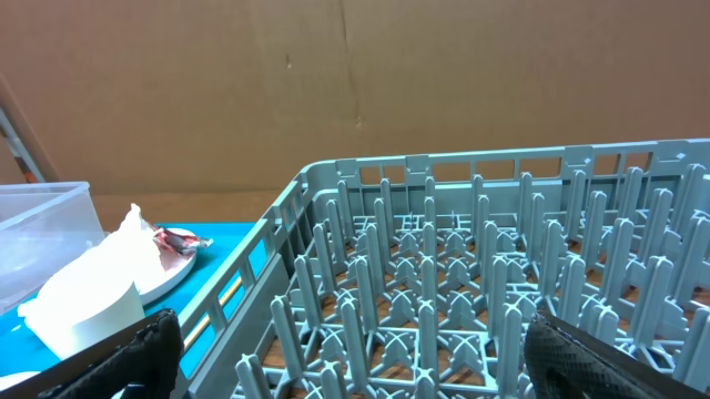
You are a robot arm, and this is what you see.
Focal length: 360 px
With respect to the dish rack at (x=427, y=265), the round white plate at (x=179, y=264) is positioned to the left in the frame.
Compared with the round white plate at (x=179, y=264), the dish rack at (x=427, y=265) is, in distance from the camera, closer.
